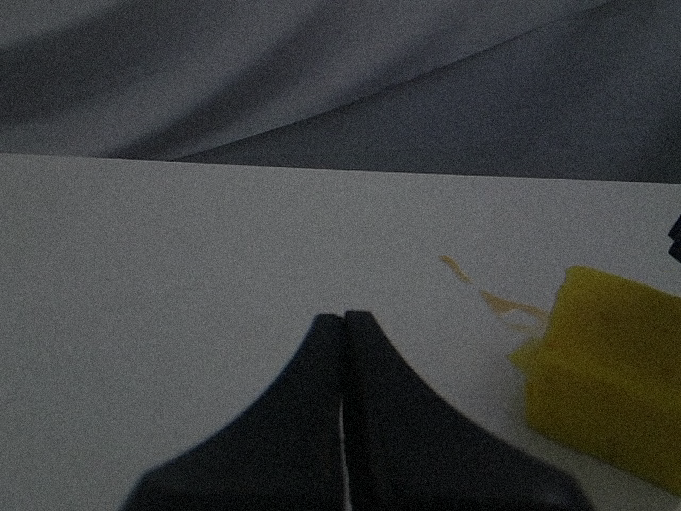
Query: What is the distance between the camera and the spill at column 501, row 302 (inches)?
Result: It's roughly 17in from the lens.
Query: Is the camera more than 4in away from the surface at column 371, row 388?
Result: Nope.
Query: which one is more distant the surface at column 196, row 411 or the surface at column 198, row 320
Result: The surface at column 198, row 320.
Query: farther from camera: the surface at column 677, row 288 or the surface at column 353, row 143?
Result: The surface at column 353, row 143, it's more distant.
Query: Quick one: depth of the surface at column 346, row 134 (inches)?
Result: Its depth is about 40in.
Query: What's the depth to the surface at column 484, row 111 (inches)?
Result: I'd estimate 41in.
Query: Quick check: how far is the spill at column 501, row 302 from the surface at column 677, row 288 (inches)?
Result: My estimate is 6in.
